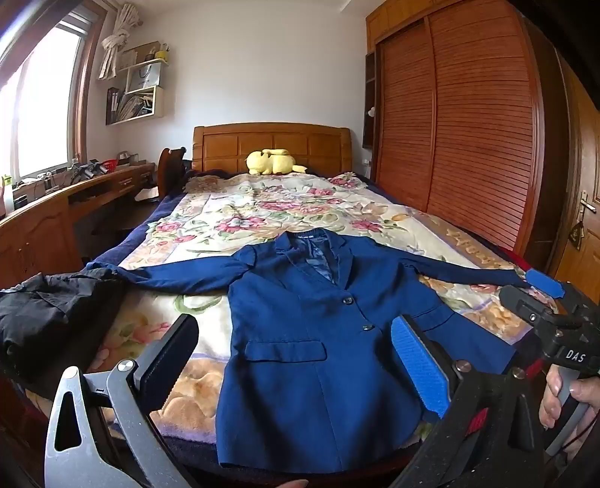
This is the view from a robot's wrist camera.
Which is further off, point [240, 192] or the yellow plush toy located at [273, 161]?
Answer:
The yellow plush toy located at [273, 161].
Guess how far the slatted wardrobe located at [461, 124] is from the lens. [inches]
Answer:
31.0 inches.
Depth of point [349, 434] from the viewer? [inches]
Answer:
7.9 inches.
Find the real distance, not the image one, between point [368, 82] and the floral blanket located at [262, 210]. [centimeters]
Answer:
172.2 centimeters.
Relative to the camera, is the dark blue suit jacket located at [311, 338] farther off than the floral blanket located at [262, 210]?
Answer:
No.
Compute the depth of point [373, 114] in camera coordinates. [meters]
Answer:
1.603 meters.
